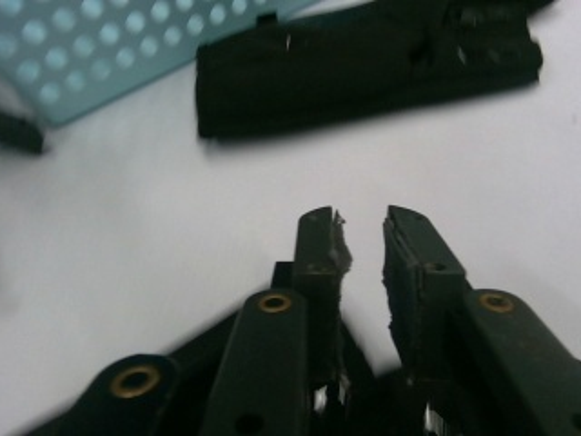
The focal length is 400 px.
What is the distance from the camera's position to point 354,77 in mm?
194

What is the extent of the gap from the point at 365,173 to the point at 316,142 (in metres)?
0.033

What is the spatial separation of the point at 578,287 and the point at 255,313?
0.140m

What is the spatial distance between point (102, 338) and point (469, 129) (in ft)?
0.642

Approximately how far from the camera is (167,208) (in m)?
0.203

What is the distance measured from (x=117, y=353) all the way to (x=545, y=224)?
0.620ft

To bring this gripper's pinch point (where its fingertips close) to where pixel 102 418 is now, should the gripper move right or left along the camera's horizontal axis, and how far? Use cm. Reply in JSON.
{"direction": "left", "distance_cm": 4.3}

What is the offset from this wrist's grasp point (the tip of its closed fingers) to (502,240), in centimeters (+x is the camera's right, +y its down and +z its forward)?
(7.1, 0.3, 4.9)

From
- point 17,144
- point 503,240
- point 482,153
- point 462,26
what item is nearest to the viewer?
point 503,240

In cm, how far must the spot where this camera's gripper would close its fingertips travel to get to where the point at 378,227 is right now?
6.7

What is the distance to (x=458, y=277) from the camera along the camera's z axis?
0.236 ft

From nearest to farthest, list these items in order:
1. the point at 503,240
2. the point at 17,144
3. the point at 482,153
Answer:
1. the point at 503,240
2. the point at 482,153
3. the point at 17,144

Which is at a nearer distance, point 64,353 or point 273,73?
point 64,353

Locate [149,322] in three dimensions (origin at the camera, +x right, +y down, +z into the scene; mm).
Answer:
(-60, 45, 174)

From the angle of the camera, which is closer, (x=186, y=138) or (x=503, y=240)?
(x=503, y=240)

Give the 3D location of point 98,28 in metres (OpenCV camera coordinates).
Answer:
(-0.101, -0.101, 0.219)

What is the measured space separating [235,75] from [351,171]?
0.253ft

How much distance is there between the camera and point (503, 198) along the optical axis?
16.9cm

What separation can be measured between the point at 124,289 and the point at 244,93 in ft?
0.356

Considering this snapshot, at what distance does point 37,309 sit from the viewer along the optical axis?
18.8 cm

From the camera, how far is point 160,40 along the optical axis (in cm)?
23.9

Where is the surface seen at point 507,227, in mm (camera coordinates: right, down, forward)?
(94, 4, 162)

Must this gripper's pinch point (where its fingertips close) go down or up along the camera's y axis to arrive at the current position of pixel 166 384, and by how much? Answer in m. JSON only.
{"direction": "down", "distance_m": 0.017}

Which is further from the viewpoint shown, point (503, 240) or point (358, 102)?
point (358, 102)

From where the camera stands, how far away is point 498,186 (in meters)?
0.173

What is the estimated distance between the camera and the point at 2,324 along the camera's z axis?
0.188 metres

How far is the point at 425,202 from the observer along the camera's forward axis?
176 millimetres
